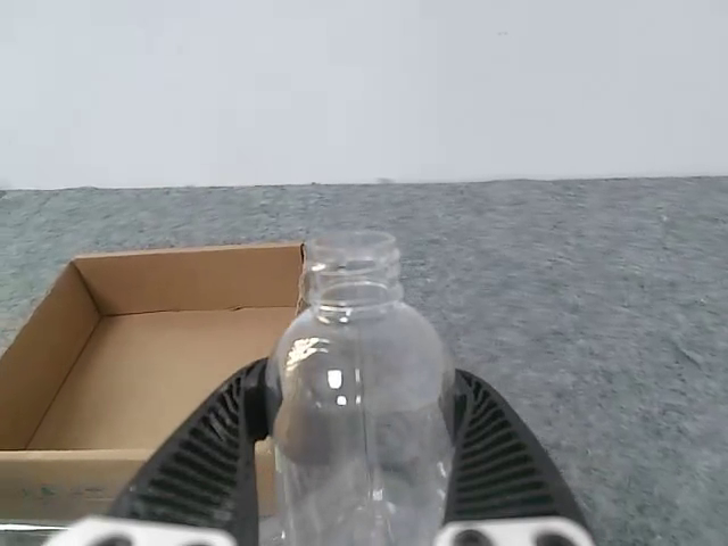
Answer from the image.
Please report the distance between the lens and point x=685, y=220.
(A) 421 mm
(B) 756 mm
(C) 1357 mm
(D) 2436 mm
(A)
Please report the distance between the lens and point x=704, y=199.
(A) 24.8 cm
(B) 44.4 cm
(B)
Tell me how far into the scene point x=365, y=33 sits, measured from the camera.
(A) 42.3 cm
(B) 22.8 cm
(A)
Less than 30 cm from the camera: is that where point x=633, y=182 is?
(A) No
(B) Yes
(A)
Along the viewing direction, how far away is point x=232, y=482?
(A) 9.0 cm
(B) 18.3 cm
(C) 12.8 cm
(A)
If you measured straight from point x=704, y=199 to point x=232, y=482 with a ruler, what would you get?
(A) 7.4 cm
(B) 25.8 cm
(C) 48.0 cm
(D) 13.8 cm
(C)
